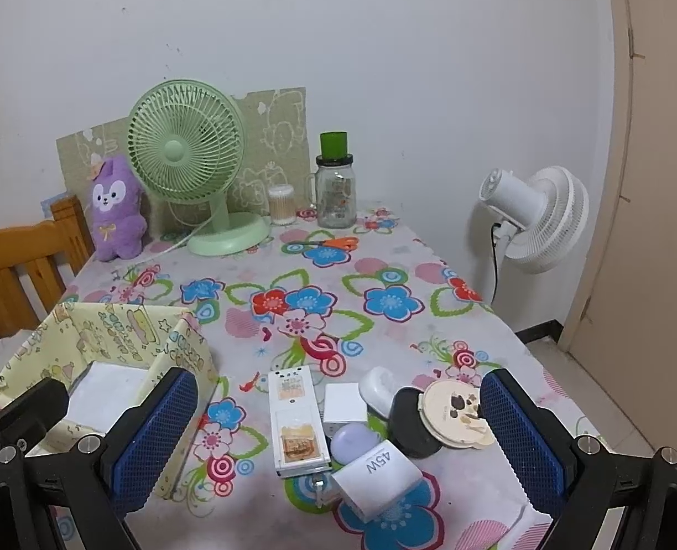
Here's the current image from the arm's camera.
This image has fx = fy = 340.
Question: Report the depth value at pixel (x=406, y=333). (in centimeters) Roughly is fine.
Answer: 40 centimeters

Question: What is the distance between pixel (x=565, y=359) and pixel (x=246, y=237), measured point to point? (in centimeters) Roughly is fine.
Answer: 138 centimeters

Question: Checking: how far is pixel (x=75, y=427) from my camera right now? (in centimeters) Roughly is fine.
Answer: 17 centimeters

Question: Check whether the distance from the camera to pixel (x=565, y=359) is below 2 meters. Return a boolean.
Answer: true

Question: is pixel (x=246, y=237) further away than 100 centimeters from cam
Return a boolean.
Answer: false

